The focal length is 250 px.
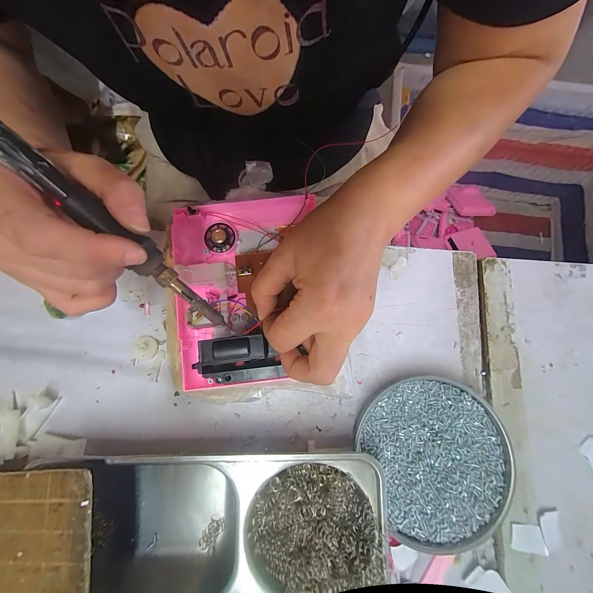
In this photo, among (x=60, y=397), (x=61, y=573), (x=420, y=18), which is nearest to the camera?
(x=61, y=573)

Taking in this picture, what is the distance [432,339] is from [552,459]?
0.479ft

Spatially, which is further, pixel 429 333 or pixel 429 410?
pixel 429 333

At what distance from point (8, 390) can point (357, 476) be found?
335 millimetres

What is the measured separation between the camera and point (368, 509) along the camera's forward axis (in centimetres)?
19.6

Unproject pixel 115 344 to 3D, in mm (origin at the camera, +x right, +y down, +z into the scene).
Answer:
(-182, 48, 255)

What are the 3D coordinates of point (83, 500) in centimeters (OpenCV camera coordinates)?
(-14.9, 14.3, 17.8)

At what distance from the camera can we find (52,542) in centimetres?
17.7

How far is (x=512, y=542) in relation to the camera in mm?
225

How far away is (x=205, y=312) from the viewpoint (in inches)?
6.79

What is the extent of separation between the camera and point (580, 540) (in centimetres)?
22.4

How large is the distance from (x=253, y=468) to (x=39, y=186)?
0.229 meters

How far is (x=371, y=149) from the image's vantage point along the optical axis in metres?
0.356

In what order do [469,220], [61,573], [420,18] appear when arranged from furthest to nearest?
[469,220] → [420,18] → [61,573]

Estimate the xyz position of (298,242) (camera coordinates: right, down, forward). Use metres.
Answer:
(0.001, -0.035, 0.167)

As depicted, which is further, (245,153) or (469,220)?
(469,220)

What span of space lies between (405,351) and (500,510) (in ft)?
0.477

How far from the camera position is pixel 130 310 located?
260 millimetres

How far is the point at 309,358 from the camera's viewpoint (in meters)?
0.171

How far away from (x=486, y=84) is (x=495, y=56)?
22mm

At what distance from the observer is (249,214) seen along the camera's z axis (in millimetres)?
244

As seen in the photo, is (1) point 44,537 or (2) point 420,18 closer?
(1) point 44,537

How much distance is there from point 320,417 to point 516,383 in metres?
0.195
